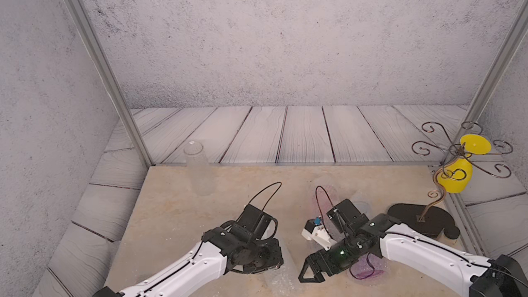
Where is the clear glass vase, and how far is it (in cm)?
(201, 172), 118.8 cm
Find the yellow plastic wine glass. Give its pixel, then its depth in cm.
(454, 178), 74.7 cm
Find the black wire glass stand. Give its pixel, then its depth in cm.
(456, 160), 84.3 cm
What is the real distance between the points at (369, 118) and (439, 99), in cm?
23.2
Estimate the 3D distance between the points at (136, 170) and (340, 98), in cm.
79.3
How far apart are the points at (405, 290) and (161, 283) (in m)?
0.70
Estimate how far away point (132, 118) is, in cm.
110.4
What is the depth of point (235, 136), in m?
1.17
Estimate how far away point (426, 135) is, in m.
1.18
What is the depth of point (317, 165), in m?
1.25
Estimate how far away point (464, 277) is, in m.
0.48
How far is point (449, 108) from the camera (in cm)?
108.8
